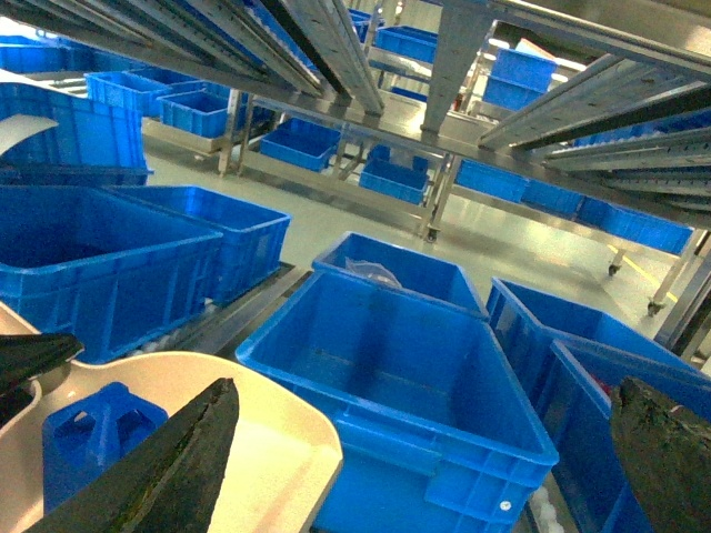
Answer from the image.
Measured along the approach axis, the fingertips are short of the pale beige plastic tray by 0.122 m.
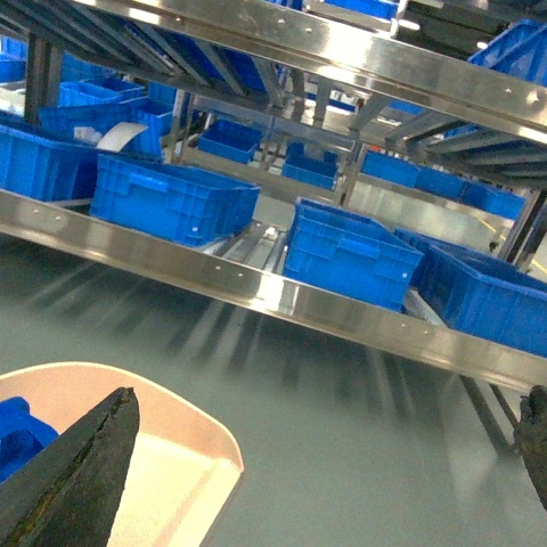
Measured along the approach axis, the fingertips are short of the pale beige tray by 0.116 m.
